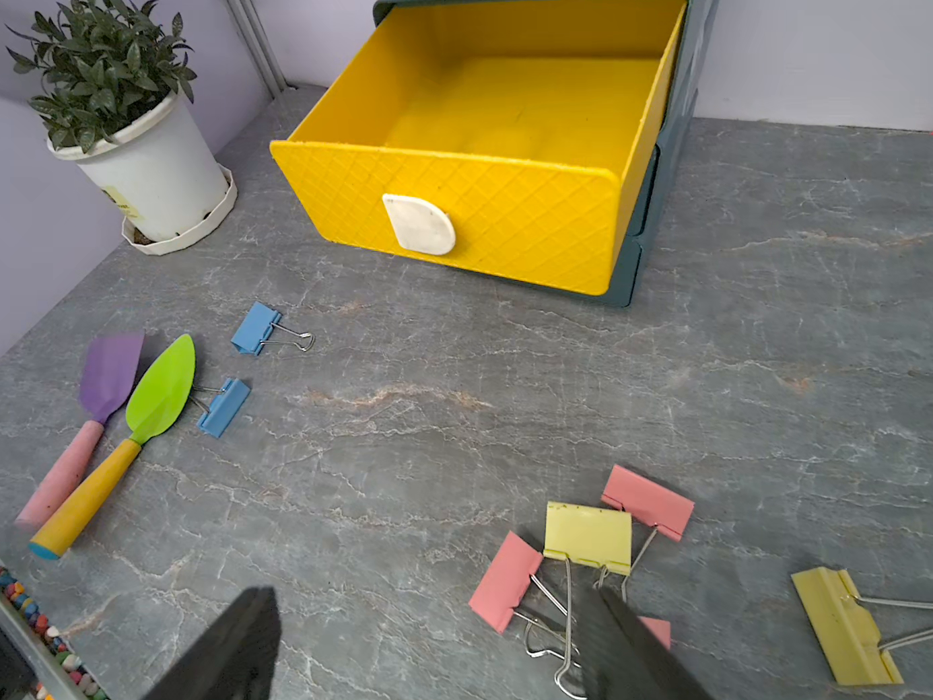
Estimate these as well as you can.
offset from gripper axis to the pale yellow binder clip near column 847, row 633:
8.6 inches to the right, 5.3 inches down
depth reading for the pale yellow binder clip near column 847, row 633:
9.3 inches
